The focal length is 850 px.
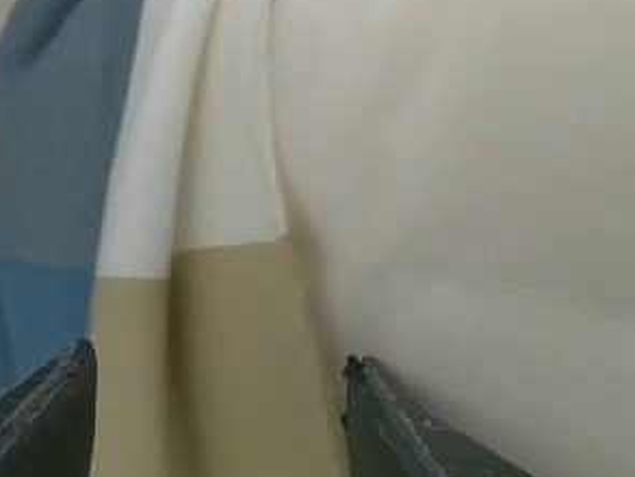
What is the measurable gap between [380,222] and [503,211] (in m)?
0.022

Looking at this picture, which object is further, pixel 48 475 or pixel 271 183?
pixel 271 183

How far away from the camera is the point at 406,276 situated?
0.135m

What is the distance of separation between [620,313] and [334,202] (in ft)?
0.166

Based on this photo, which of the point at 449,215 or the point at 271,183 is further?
the point at 271,183

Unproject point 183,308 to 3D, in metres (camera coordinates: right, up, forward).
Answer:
(-0.025, -0.013, 0.158)

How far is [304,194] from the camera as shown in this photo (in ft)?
0.493

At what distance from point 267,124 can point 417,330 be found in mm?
48

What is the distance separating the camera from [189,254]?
0.520ft

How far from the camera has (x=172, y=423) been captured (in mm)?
157

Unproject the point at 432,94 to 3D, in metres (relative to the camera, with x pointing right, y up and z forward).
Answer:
(0.017, 0.022, 0.134)

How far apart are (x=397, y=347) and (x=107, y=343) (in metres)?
0.056

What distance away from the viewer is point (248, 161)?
0.157 meters

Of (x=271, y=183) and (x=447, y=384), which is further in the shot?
(x=271, y=183)

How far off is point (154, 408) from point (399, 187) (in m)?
0.061

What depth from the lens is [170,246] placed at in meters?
0.160

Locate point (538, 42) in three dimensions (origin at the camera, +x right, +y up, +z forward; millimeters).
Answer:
(31, 28, 123)

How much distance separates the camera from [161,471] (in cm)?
15.4

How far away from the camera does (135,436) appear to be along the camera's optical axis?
6.06 inches

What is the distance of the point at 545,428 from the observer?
0.394 feet
